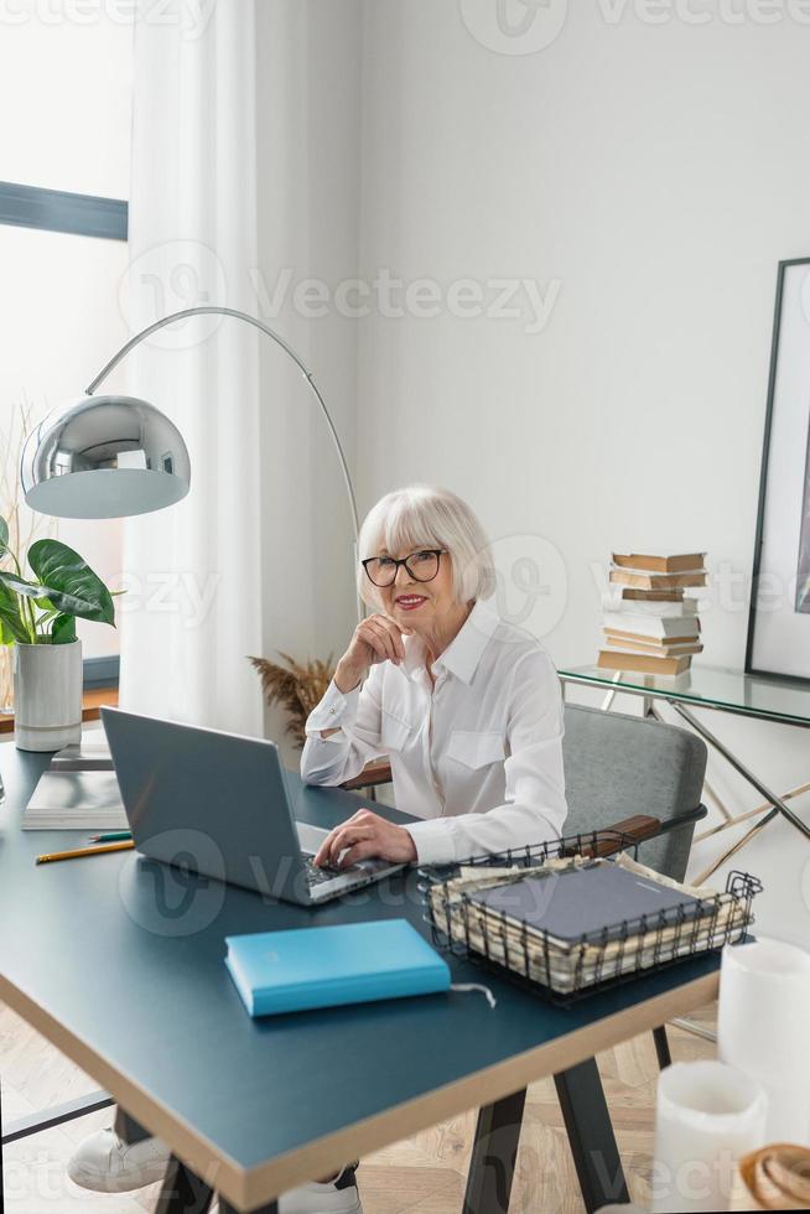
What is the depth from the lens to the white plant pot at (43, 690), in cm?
221.5
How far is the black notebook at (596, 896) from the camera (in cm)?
123.0
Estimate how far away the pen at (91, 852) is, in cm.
157.5
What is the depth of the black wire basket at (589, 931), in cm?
118.0
